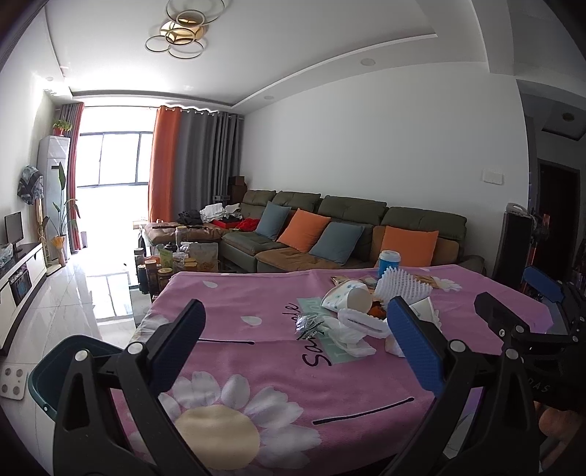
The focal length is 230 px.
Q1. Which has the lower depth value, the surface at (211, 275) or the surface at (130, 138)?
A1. surface at (211, 275)

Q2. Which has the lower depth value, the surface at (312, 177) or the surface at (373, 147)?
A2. surface at (373, 147)

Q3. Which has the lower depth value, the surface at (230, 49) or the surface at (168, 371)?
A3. surface at (168, 371)

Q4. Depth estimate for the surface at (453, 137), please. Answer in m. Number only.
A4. 1.45

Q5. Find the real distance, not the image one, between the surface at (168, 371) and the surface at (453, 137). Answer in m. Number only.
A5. 2.17

